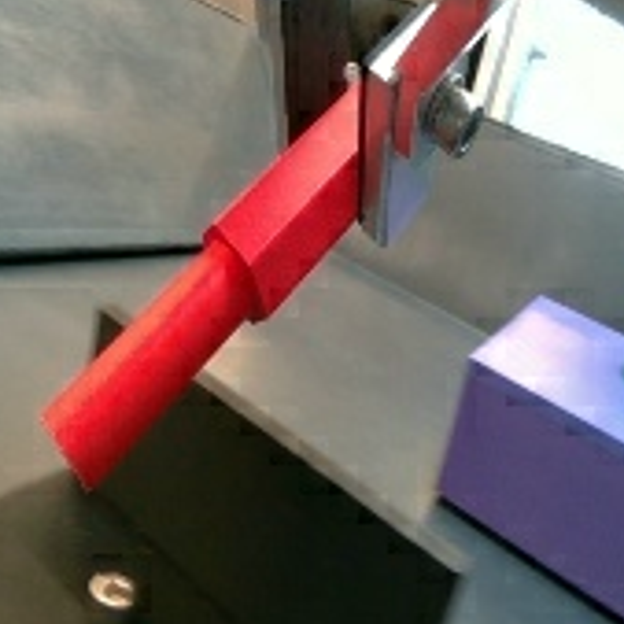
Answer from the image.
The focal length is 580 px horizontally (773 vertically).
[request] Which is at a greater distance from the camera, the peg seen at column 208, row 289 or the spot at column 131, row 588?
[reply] the spot at column 131, row 588
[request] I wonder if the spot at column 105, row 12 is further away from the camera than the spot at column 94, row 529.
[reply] yes
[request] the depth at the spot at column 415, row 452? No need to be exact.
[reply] I'd say 29 cm.
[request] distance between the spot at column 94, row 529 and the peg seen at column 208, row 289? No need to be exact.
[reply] It's about 8 cm.
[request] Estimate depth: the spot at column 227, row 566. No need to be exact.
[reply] The spot at column 227, row 566 sits about 16 cm away.
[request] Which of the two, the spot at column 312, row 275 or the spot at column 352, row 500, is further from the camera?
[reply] The farther one is the spot at column 312, row 275.
